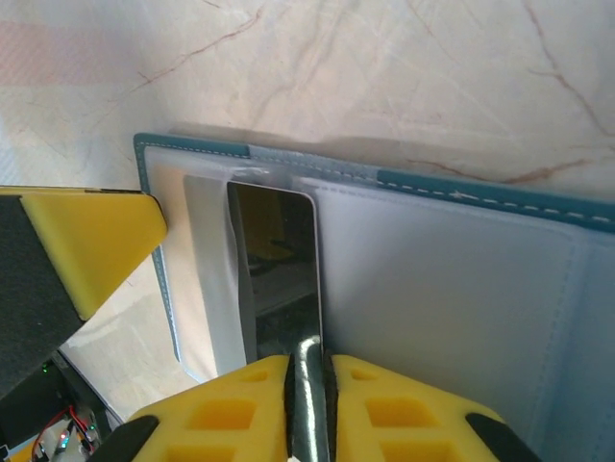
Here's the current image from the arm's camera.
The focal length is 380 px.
A person stands in front of the camera, facing it. Which of their hands, right or left, is farther from the open blue-grey wallet near (461, 289)?
A. right
B. left
A

Of the open blue-grey wallet near (461, 289) and the black card near (279, 260), how many sit further right in the photo than the black card near (279, 260): one or none?
A. none
B. one
B

